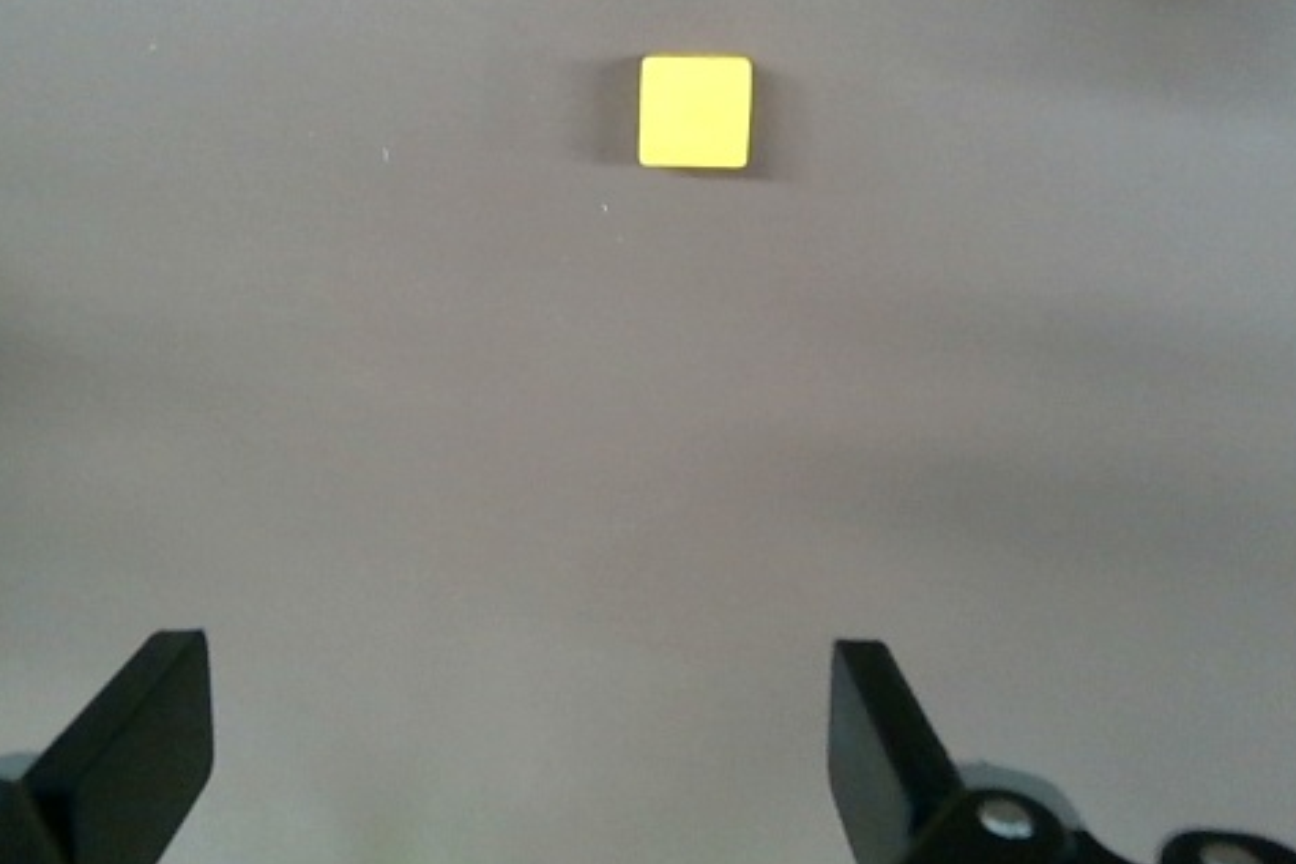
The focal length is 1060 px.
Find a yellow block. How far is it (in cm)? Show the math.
Location: (693, 91)
Edge pixels: (694, 56), (694, 168)
Size in the image = 168 − 56 = 112 px
Physical size ≈ 5.0 cm
Distance from the camera = focal length × physical size ÷ size in the image = 1060 × 5.0 ÷ 112 = 47.3 cm
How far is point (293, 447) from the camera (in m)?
0.589
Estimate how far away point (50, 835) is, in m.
0.111
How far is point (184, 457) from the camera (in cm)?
59.5
